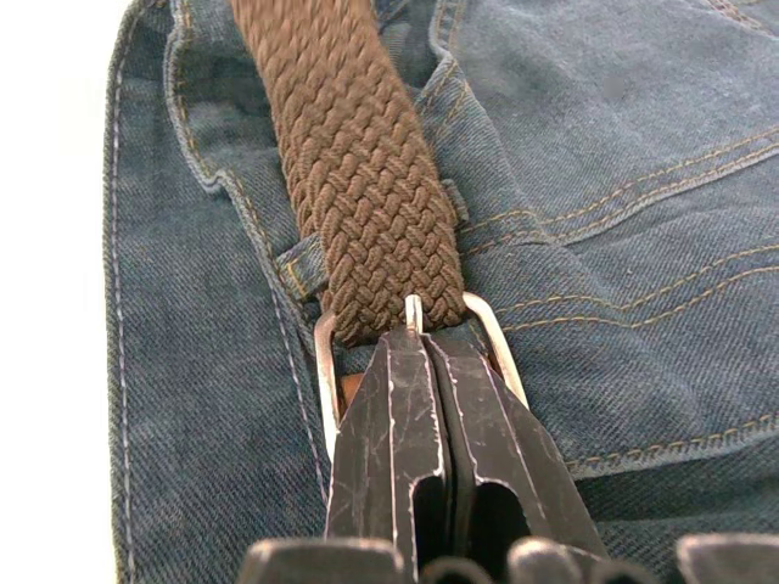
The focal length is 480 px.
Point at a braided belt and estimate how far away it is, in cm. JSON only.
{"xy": [354, 183], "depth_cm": 10.8}
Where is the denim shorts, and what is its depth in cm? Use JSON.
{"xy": [633, 280], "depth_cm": 12.3}
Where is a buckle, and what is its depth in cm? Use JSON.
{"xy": [326, 366], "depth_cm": 10.1}
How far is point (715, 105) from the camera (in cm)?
16.6
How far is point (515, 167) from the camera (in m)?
0.145
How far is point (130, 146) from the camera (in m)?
0.138
